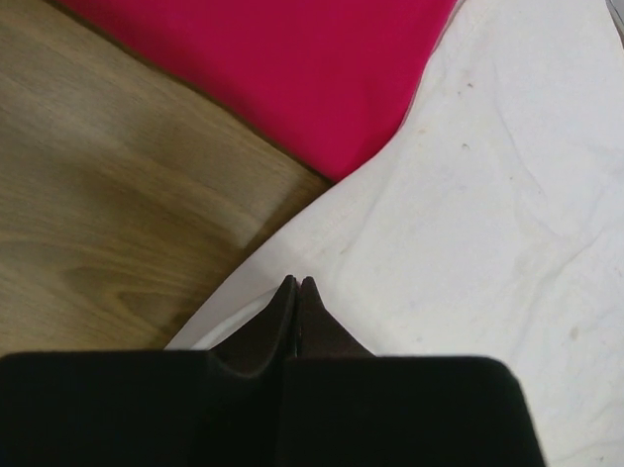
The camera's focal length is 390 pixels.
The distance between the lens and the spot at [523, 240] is 27.2 cm.
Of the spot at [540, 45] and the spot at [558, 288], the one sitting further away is the spot at [558, 288].
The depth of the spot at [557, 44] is 25.3 cm.
